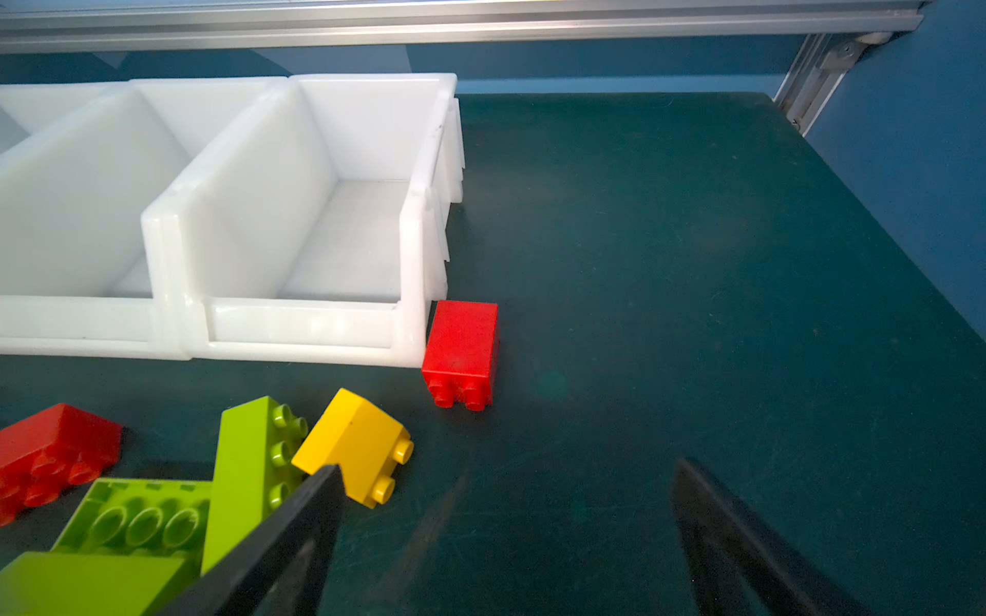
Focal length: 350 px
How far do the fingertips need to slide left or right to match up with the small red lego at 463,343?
left: 1.9 cm
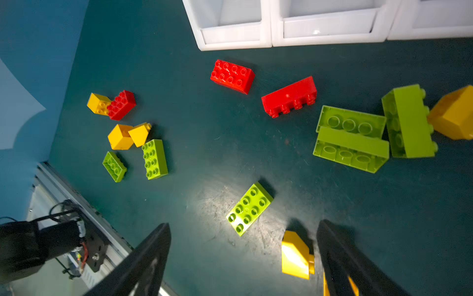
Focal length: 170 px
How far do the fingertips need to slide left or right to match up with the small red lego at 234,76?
left: 0.9 cm
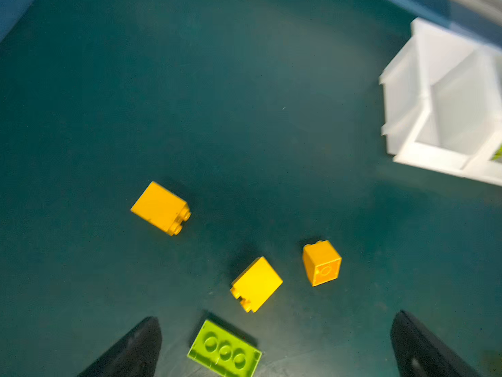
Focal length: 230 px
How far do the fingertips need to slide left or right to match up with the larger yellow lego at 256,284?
left: 1.8 cm
